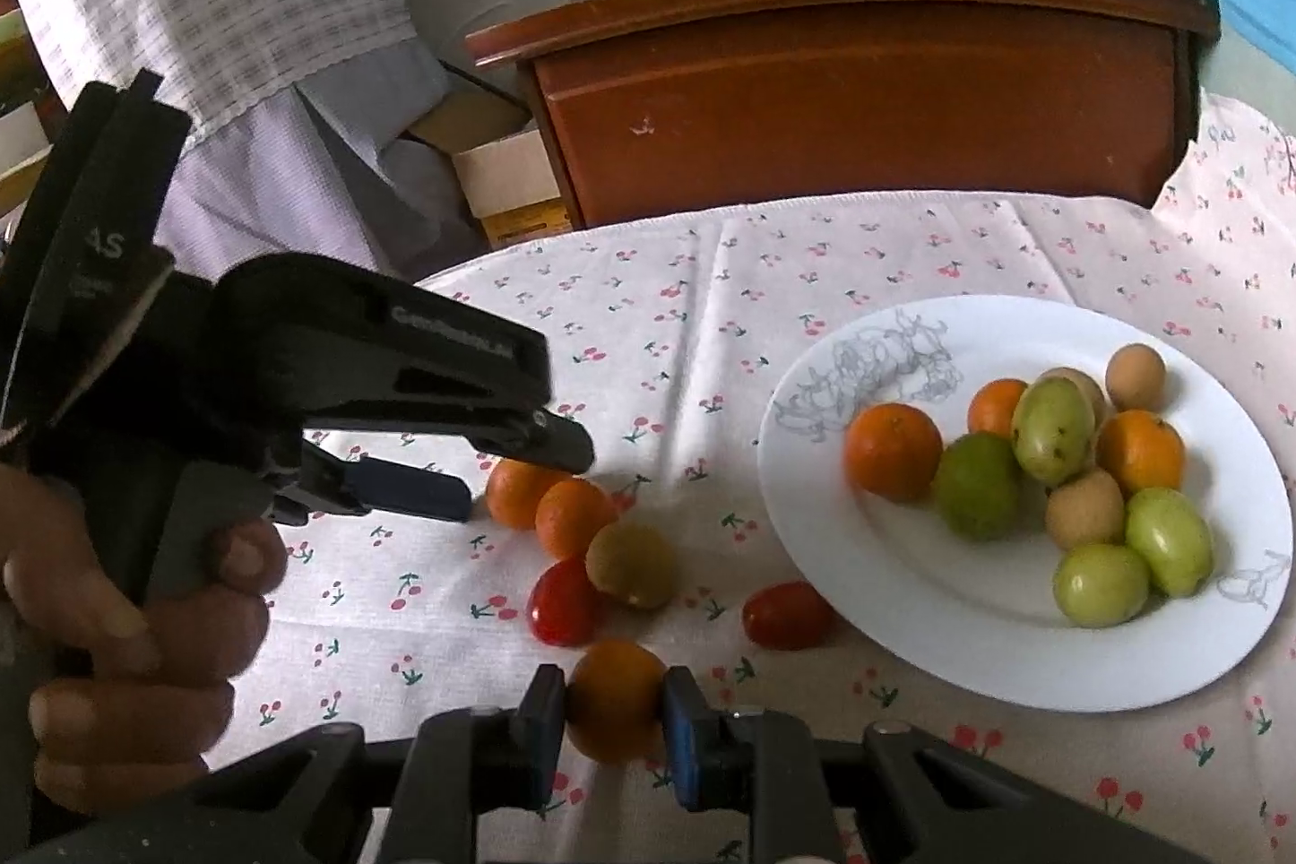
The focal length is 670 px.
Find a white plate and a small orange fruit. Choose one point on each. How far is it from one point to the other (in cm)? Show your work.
White plate: pixel (974, 616), depth ≈ 16.2 cm
Small orange fruit: pixel (575, 506), depth ≈ 21.8 cm
Gap in the image plane ≈ 11.5 cm
Depth gap = 21.8 − 16.2 = 5.6 cm
Straight-line distance = √(gap in the image plane² + depth gap²) = √(11.5² + 5.6²) = 12.8 cm
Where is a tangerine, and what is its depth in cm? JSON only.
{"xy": [516, 486], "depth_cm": 23.5}
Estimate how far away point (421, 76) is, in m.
0.56
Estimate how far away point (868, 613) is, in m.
0.17
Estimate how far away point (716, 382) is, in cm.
27.9
